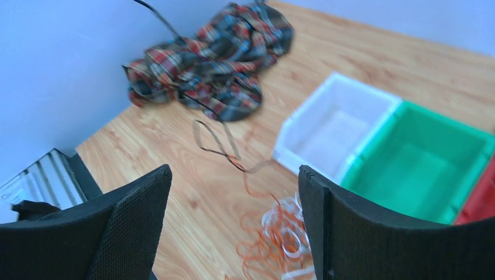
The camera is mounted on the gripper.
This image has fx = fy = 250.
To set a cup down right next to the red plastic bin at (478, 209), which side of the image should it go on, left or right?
Right
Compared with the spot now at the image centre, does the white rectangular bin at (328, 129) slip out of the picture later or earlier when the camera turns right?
Later
